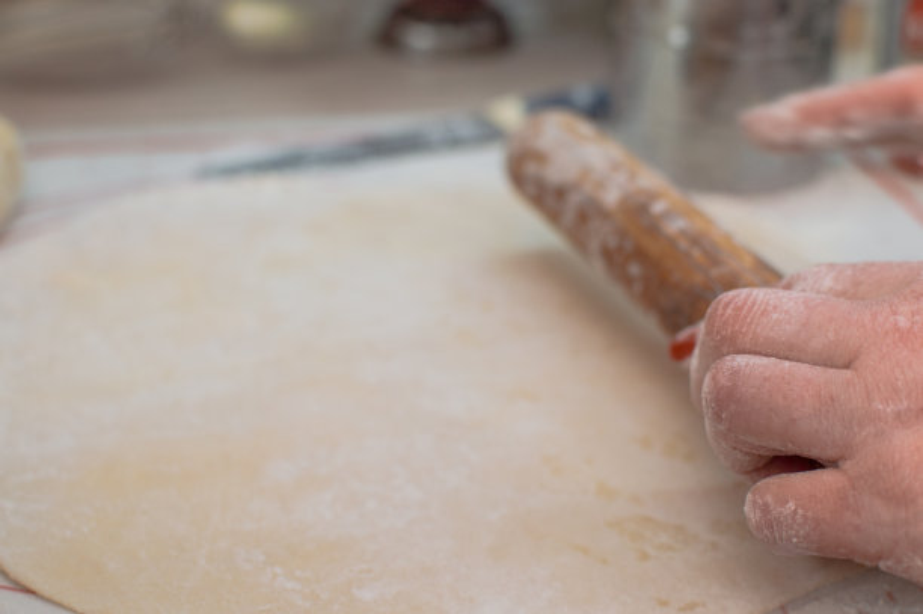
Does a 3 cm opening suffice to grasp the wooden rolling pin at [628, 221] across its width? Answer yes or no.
No.
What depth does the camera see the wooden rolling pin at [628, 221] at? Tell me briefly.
Somewhere near 58.0 cm.
